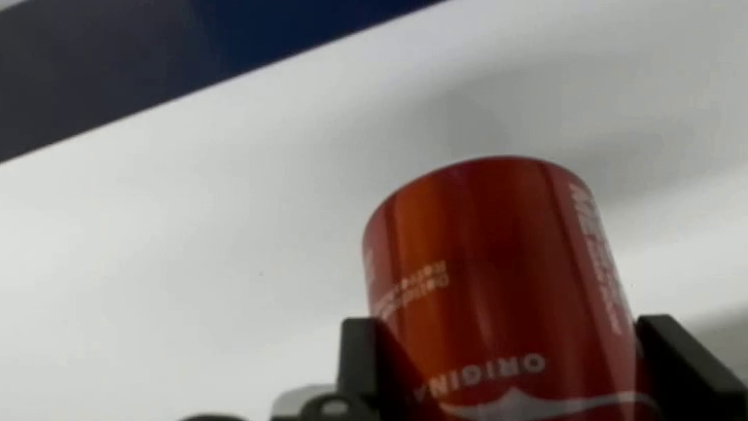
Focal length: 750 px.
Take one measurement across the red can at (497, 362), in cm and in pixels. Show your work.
Actual span ≈ 4.9 cm
Edge pixels: (398, 394), (631, 319)
Span in the image = √((631 - 398)² + (394 - 319)²) = 245 px
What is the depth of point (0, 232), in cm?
23.3
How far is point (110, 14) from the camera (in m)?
0.234
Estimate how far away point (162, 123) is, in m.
0.207
